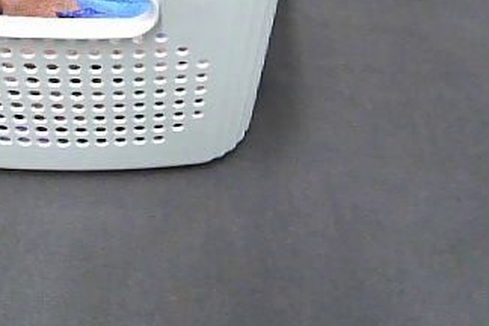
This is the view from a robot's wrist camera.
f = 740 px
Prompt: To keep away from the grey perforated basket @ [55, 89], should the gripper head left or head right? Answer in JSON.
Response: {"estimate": "right"}

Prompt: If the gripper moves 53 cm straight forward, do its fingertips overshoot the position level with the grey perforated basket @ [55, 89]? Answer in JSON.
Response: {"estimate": true}

